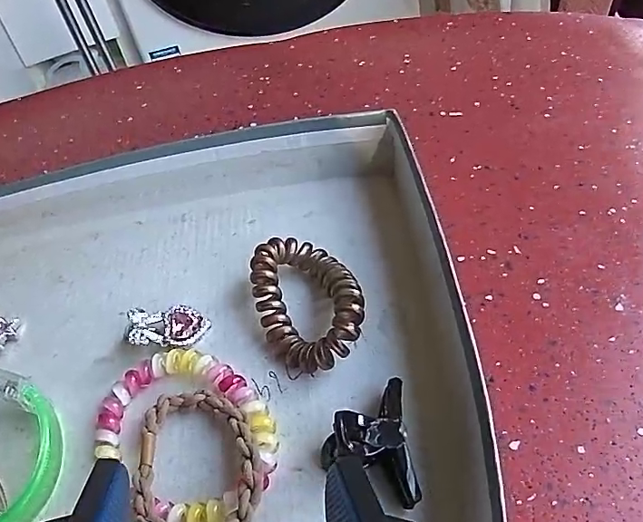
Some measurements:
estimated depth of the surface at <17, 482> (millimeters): 178
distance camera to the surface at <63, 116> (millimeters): 363
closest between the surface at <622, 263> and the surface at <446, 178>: surface at <622, 263>
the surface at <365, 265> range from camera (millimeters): 230
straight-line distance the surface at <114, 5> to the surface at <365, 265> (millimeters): 1038
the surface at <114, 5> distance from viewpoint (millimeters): 1011
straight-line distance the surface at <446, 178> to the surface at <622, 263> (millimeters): 93
